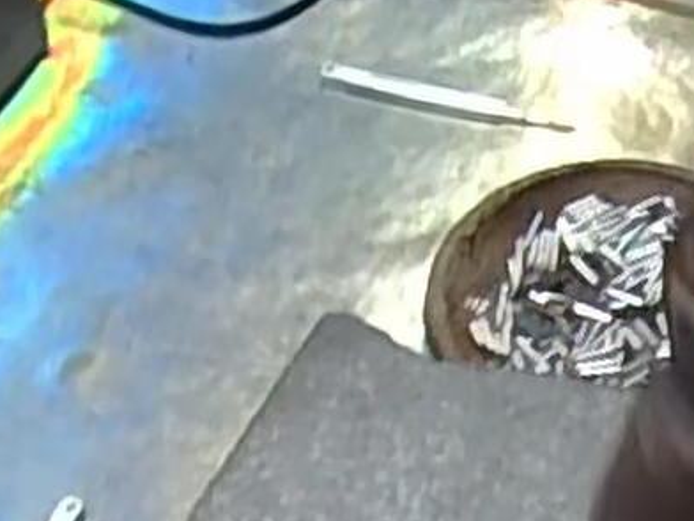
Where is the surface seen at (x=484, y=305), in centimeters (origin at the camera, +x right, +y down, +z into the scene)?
(4.1, 1.3, 41.4)

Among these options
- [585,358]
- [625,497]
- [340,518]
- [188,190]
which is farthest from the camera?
[188,190]

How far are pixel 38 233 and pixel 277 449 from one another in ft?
0.536

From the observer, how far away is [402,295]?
432 millimetres

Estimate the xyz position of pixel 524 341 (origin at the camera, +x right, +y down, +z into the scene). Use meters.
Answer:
(0.052, 0.023, 0.404)

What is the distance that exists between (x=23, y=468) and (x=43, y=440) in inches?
0.40

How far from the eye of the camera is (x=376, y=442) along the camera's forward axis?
0.329m

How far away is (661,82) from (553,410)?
193mm

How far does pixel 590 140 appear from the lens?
463 millimetres

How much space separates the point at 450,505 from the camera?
1.037 ft

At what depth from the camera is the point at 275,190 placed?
465mm

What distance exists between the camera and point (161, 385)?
1.358 ft

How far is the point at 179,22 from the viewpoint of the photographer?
0.520 m

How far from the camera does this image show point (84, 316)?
0.433 meters

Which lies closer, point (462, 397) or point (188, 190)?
point (462, 397)

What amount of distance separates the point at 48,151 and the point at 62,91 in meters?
0.036

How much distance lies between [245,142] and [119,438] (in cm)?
12.4

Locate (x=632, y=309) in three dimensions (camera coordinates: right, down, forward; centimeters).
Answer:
(8.5, 1.5, 41.5)

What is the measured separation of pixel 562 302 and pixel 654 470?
272 mm

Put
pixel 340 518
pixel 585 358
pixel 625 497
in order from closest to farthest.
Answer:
pixel 625 497
pixel 340 518
pixel 585 358

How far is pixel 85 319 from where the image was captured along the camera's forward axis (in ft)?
1.414

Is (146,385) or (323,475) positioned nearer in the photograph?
(323,475)

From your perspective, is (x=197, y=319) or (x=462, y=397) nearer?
(x=462, y=397)
